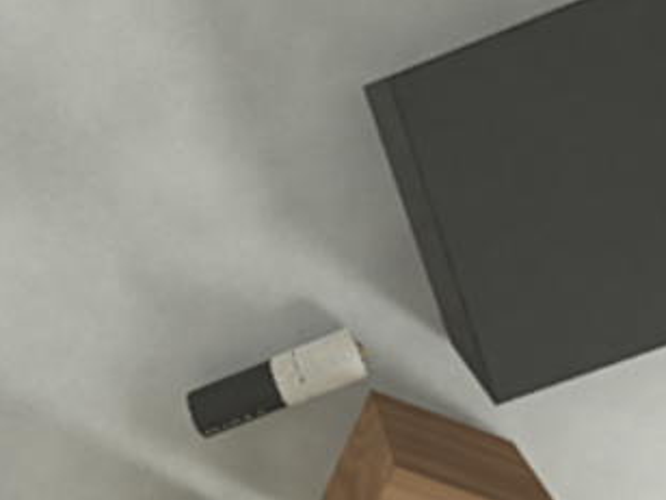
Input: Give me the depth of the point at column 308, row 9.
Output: 18.3 centimeters
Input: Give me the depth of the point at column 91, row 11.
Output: 17.9 centimeters
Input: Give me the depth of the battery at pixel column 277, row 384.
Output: 18.6 centimeters
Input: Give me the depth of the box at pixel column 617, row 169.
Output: 14.8 centimeters
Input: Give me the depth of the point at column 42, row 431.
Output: 19.9 centimeters
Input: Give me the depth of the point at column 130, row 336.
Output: 19.5 centimeters
